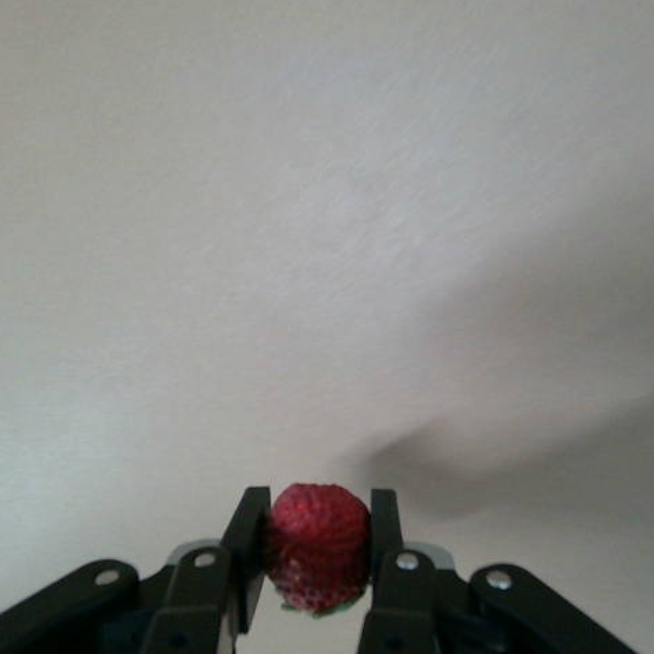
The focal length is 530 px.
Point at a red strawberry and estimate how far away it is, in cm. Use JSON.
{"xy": [316, 544], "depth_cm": 13.0}
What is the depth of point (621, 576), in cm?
17.5
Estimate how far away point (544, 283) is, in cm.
16.8
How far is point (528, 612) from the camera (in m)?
0.10
